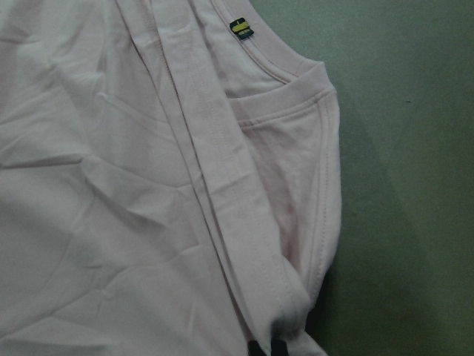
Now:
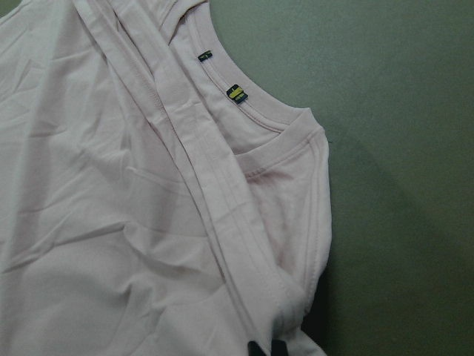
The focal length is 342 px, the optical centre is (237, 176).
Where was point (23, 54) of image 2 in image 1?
out of view
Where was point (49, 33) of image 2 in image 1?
out of view
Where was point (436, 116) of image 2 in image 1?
out of view
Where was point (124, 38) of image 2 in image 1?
out of view
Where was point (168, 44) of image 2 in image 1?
out of view
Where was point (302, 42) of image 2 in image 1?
out of view
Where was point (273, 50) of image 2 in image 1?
out of view
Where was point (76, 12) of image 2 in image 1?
out of view
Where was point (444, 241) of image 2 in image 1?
out of view
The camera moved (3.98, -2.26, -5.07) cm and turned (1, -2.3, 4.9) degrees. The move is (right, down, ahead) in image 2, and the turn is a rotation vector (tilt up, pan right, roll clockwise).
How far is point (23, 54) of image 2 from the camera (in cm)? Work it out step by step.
Match in image 1: out of view, so can't triangulate
Estimated depth: about 35.8 cm
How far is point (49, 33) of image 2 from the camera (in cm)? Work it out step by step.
Match in image 1: out of view, so can't triangulate
Estimated depth: about 35.2 cm
